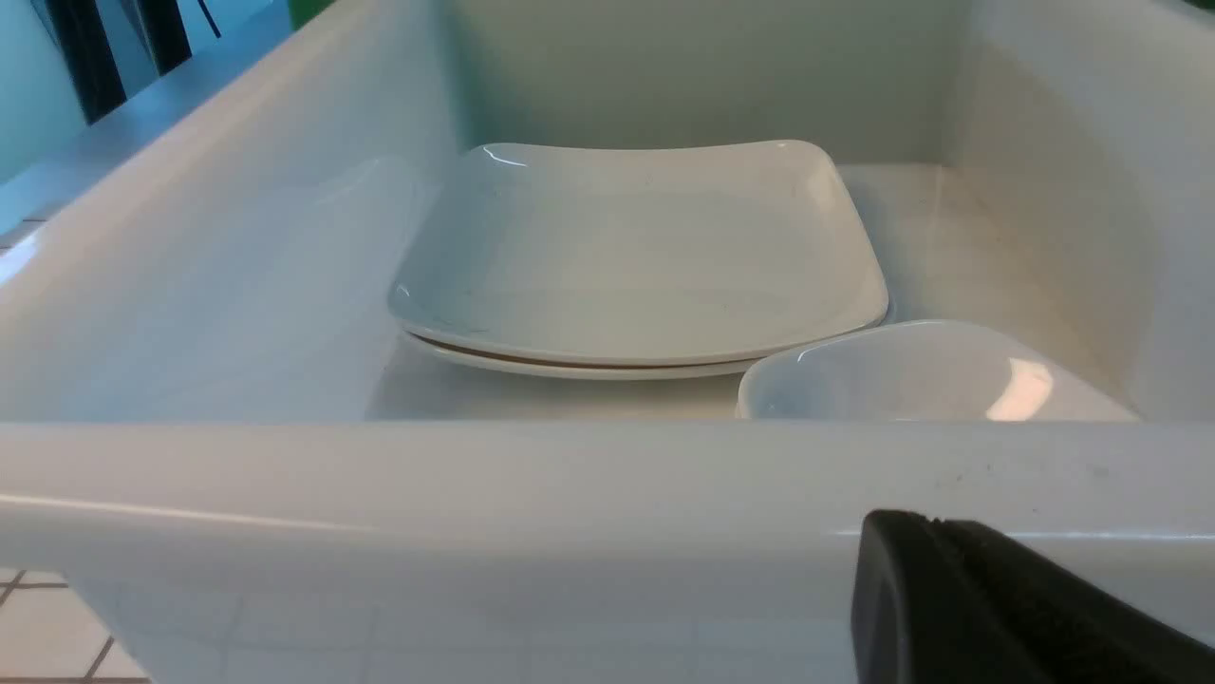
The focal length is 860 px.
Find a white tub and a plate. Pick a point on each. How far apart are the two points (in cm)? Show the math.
White tub: pixel (301, 535), depth ≈ 12.5 cm
Plate: pixel (609, 257), depth ≈ 47.1 cm
Gap in the image plane ≈ 9.0 cm
Depth gap = 47.1 - 12.5 = 34.6 cm
Total distance = √(gap in the image plane² + depth gap²) = √(9.0² + 34.6²) = 35.8 cm
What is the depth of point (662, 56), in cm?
55.8
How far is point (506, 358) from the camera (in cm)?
37.6
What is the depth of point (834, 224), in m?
0.479
